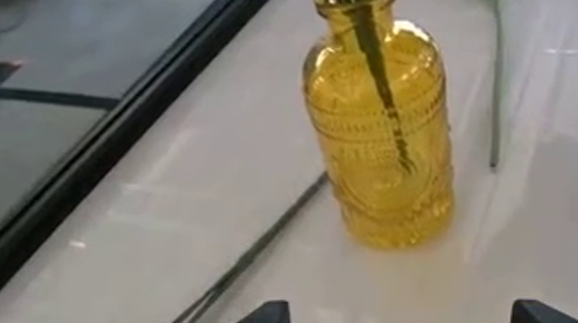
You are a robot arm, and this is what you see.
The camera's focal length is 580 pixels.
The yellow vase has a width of six centimetres.
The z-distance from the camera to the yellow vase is twenty-four centimetres.
